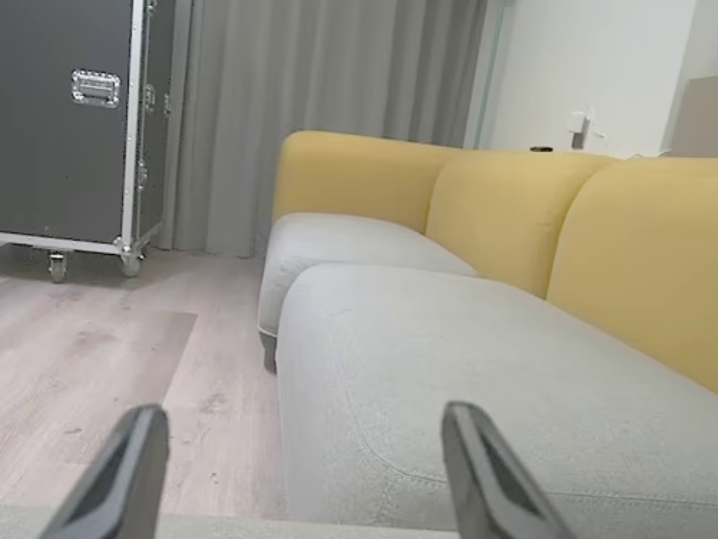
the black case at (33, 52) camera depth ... 2.3 m
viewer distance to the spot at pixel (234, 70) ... 3.5 m
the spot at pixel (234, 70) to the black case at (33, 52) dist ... 1.3 m
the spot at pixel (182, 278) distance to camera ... 2.8 m
